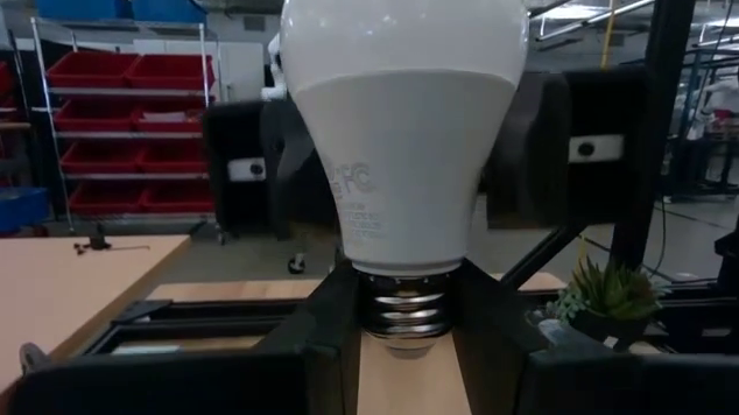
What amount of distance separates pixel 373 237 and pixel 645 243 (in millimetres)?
598

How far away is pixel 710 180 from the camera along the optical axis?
4.167 m

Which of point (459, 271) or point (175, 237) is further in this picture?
point (175, 237)

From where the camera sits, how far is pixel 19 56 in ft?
9.814

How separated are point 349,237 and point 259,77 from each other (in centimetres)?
366.9

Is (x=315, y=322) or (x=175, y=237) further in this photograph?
(x=175, y=237)

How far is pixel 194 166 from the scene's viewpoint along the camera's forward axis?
3.078m

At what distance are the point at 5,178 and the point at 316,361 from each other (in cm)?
396.7

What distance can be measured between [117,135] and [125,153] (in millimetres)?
162

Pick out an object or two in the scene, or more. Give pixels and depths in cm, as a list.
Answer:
- lightbulb [405,139]: 8.1 cm

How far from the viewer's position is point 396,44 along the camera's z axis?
0.074m

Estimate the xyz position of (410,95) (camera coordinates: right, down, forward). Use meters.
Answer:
(0.008, -0.023, 0.077)

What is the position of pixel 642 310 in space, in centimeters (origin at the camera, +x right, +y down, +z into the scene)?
(32.9, 12.4, 44.4)

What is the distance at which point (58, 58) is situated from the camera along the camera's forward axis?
295.9cm

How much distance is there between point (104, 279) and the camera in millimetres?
664

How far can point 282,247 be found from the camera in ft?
10.100

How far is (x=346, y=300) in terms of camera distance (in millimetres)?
77
